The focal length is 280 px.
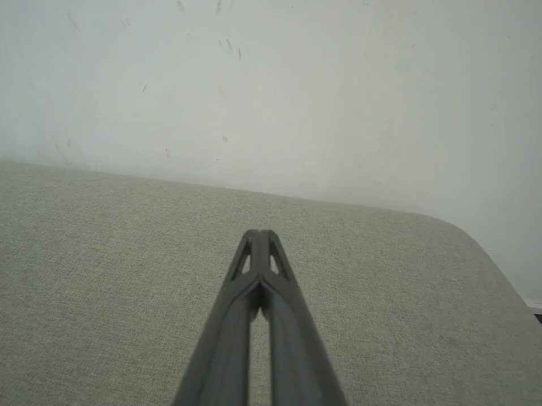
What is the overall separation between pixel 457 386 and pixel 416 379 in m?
0.036

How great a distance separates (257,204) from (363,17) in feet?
1.052

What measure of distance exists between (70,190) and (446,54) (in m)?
0.607

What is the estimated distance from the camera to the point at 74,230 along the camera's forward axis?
12.65 inches

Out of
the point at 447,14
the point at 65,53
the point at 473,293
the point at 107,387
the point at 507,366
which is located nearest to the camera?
the point at 107,387

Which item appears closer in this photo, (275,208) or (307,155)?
(275,208)

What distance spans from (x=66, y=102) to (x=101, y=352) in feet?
1.776

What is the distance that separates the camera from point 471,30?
40.5 centimetres

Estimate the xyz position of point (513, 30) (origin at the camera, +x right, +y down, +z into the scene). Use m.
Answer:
(0.353, -0.252, 0.398)

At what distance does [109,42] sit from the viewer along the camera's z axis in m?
0.470

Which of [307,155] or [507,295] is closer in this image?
[507,295]

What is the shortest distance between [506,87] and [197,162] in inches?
22.03

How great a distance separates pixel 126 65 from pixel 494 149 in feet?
2.220

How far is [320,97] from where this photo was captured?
0.486 meters

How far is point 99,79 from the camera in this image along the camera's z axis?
1.668 feet

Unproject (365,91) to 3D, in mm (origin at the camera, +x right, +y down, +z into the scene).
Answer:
(157, -187, 473)

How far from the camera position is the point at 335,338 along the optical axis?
0.250 metres

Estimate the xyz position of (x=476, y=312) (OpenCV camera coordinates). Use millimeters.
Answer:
(223, 119, 305)

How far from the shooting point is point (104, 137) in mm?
579

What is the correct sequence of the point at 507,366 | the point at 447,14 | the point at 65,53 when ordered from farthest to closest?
1. the point at 65,53
2. the point at 447,14
3. the point at 507,366

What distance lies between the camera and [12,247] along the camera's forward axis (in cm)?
28.5

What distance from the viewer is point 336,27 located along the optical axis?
0.424m

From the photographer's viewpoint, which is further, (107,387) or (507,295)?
(507,295)
